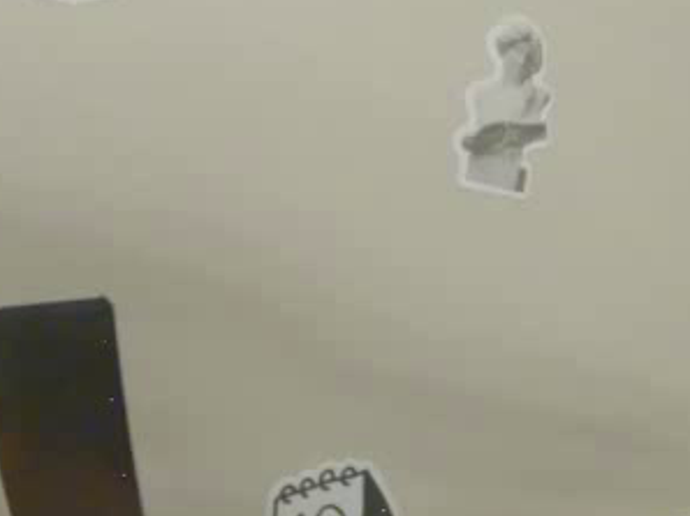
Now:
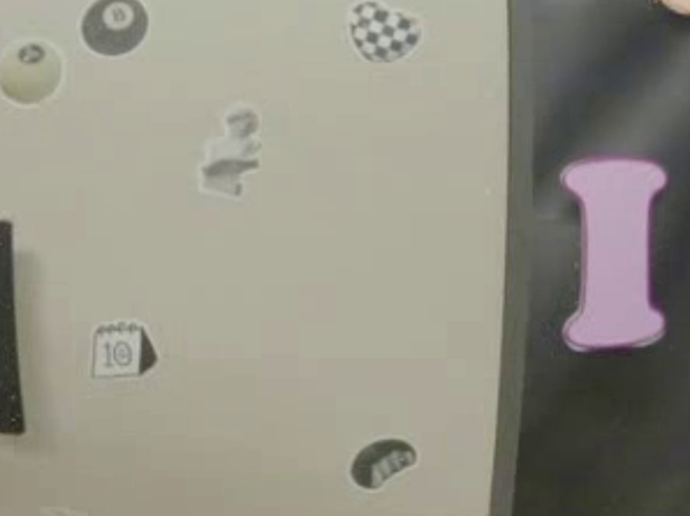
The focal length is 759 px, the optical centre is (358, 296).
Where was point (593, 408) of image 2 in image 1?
out of view
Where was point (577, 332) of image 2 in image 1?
out of view
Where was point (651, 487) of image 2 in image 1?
out of view
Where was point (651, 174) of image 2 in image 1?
out of view
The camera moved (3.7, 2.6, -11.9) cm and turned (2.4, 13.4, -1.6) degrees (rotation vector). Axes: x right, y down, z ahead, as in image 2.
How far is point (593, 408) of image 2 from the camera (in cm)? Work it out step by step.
Same point in image 1: out of view, so can't triangulate
Depth ≈ 102.1 cm
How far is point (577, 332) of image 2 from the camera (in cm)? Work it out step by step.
Same point in image 1: out of view, so can't triangulate
Depth ≈ 98.9 cm
